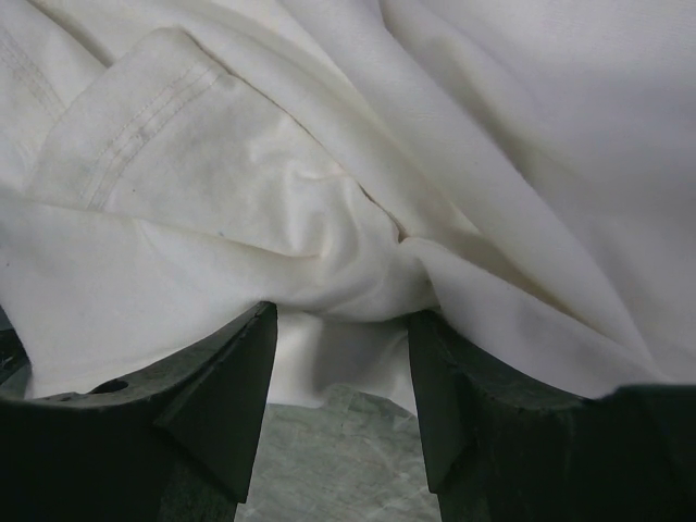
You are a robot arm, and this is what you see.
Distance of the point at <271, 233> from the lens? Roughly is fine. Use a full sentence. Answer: The point at <271, 233> lies at roughly 140 mm from the camera.
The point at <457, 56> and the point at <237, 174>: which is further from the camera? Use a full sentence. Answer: Between the point at <457, 56> and the point at <237, 174>, the one lying at greater depth is the point at <237, 174>.
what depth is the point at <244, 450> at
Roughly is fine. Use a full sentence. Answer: The depth of the point at <244, 450> is 108 mm.
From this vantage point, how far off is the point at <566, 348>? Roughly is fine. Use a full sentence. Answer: From the lens, the point at <566, 348> is about 130 mm away.
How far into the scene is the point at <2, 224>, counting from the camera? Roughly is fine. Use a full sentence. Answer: Seen from the camera, the point at <2, 224> lies at a depth of 177 mm.
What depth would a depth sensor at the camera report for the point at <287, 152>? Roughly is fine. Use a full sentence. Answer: As far as I can tell, the point at <287, 152> is 135 mm from the camera.
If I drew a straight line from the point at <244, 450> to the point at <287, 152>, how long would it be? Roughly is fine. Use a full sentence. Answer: The real-world distance between the point at <244, 450> and the point at <287, 152> is approximately 87 mm.
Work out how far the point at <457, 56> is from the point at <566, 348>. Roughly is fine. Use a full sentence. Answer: The 3D distance between the point at <457, 56> and the point at <566, 348> comes to 91 mm.
